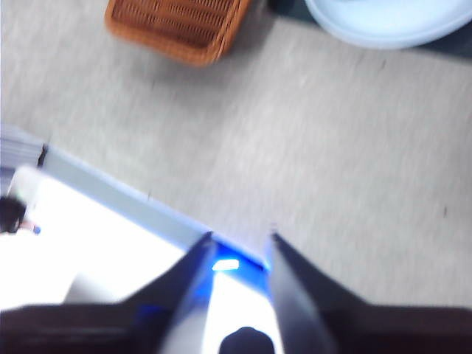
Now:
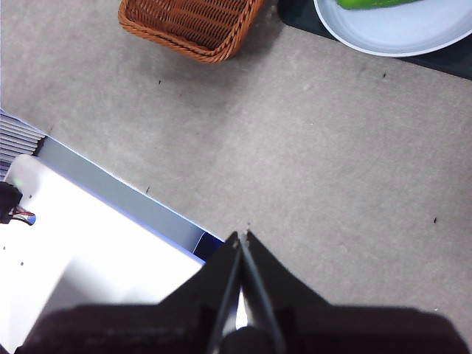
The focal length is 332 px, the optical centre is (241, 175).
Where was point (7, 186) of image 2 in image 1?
[10, 200]
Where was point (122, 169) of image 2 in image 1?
[122, 176]
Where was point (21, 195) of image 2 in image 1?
[24, 207]
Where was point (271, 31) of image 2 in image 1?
[263, 24]
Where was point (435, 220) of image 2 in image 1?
[445, 212]
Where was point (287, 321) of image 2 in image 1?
on the gripper
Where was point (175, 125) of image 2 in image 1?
[172, 127]
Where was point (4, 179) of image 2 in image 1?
[8, 191]
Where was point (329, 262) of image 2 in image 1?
[337, 260]
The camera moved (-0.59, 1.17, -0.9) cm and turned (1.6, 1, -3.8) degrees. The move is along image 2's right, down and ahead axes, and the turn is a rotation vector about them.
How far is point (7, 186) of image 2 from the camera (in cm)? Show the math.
Match in image 1: (10, 200)
Lens distortion: small
Corrected for the turn = (10, 200) rotated by (-1.6, -1, 3.8) degrees = (-1, 194)
Shift in x = -1 - 7 = -8 px, too small to triangulate
Estimated depth ~ 51.4 cm
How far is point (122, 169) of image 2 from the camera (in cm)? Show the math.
Match in image 1: (122, 176)
Lens distortion: small
Corrected for the turn = (122, 176) rotated by (-1.6, -1, 3.8) degrees = (115, 177)
Shift in y = 177 - 169 = 8 px, too small to triangulate
Estimated depth ~ 47.8 cm
